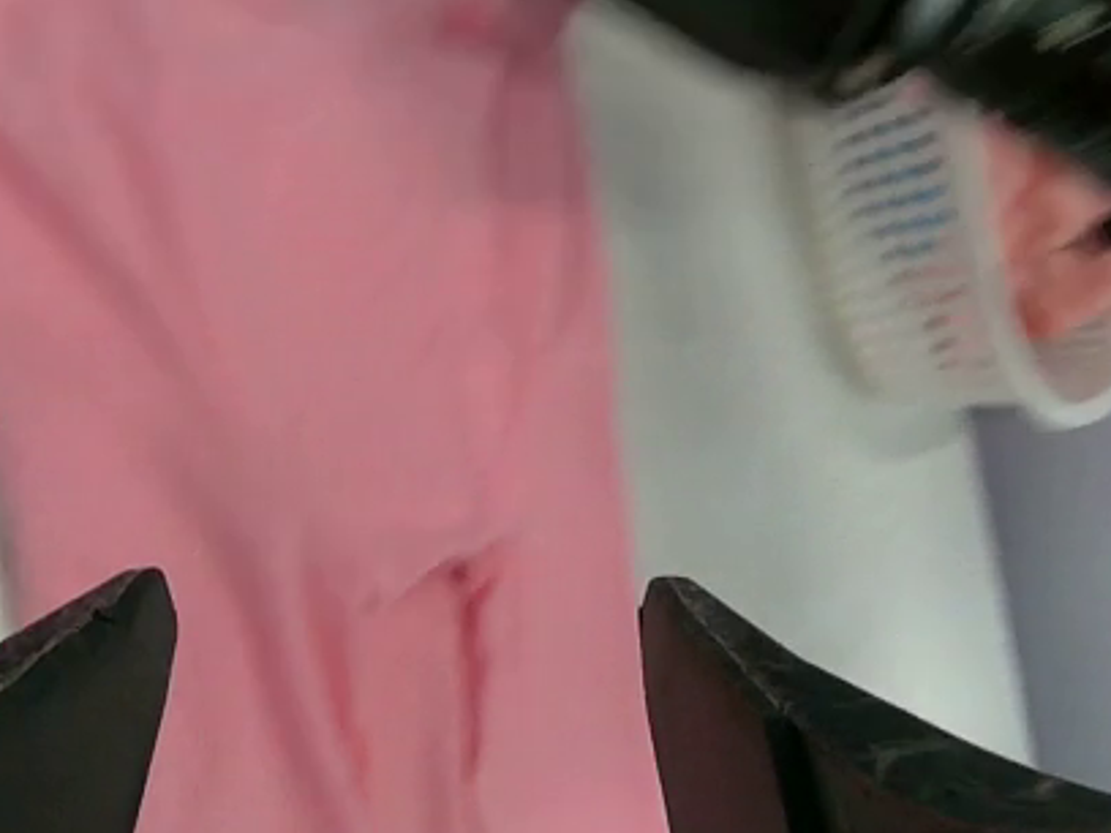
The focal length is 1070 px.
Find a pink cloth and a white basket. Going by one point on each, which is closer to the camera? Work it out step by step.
Pink cloth: pixel (246, 194), depth ≈ 30.8 cm
White basket: pixel (916, 284), depth ≈ 49.7 cm
Depths: 30.8 < 49.7
Answer: pink cloth
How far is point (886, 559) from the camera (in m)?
0.551
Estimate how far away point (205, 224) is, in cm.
29.8
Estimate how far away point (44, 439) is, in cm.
26.0
